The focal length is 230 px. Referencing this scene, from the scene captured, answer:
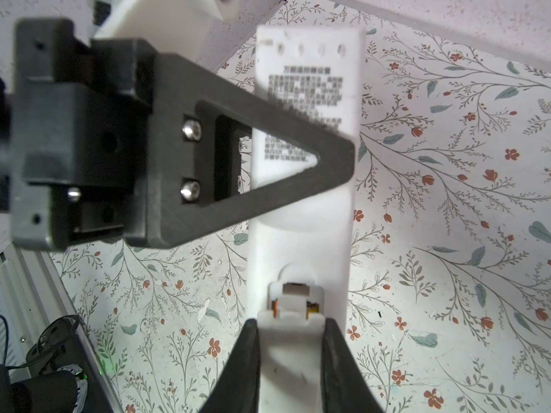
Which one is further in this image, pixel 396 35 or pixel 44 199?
pixel 396 35

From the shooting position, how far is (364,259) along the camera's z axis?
0.956 ft

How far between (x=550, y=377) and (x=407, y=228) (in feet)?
0.592

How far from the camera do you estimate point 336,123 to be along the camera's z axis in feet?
0.315

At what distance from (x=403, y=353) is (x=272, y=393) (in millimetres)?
231

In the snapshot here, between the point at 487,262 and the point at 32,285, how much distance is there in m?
0.688

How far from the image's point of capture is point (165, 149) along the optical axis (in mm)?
83

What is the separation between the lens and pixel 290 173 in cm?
9.9

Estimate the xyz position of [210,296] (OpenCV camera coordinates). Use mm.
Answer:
(-89, 117, 334)

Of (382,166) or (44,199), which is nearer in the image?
(44,199)

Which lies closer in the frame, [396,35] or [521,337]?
[521,337]

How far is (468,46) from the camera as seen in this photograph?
34.5 cm

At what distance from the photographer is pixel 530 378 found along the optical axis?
21.4cm

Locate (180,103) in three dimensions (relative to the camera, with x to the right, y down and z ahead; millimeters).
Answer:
(-33, -34, 84)

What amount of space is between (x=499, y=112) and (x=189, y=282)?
1.637 ft

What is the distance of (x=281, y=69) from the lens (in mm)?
98

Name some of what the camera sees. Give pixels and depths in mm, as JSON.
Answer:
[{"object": "batteries", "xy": [312, 305], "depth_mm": 98}, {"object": "remote", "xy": [303, 228], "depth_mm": 100}, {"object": "cover", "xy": [292, 358], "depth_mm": 88}]

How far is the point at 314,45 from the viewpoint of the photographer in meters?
0.096
